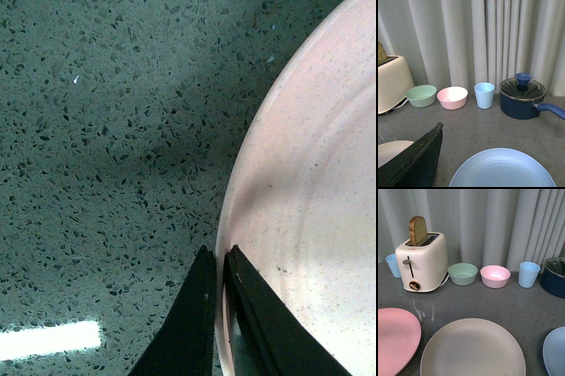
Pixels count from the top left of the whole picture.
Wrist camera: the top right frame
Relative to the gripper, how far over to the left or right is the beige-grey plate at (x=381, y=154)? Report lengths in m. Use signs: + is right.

-0.293

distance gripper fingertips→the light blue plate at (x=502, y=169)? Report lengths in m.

0.312

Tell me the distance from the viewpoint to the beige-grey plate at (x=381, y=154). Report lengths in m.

0.394

